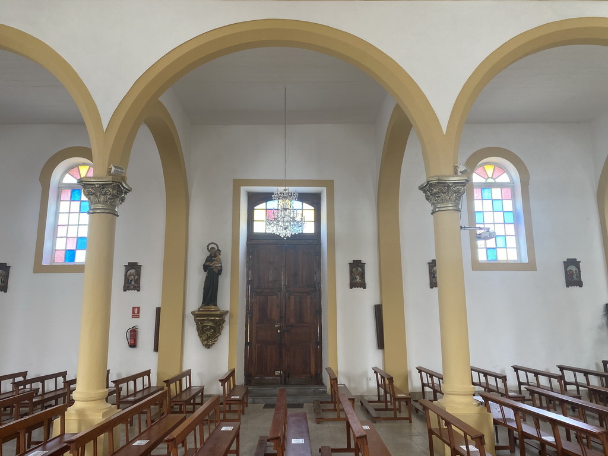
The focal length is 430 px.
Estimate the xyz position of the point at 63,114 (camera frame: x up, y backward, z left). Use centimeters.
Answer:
(232, -884, 492)

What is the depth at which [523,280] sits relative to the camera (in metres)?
8.84

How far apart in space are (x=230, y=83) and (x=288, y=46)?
2340mm

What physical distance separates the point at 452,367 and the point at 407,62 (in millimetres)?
3815

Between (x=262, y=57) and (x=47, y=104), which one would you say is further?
(x=47, y=104)

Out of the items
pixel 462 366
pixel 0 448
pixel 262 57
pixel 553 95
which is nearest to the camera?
pixel 0 448

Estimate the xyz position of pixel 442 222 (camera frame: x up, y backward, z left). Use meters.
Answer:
(0.06, -5.42, -1.73)

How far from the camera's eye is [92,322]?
511 cm

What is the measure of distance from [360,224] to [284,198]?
88.7 inches

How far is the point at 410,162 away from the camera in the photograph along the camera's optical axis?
9.29 m

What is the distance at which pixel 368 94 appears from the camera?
827 centimetres

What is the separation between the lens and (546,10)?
18.1ft

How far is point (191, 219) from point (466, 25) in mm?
6086

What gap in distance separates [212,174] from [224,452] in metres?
6.40

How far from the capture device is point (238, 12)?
5523 mm

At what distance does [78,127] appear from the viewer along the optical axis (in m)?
9.35

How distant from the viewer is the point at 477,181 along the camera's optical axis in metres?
9.52

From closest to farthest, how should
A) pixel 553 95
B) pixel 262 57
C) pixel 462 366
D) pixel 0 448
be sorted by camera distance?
1. pixel 0 448
2. pixel 462 366
3. pixel 262 57
4. pixel 553 95

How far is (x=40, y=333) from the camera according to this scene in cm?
855

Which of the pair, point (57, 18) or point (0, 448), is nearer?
point (0, 448)

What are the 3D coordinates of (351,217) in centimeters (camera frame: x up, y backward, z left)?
(22, -904, -99)

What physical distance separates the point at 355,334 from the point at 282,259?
2.23m

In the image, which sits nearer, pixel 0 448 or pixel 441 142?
pixel 0 448
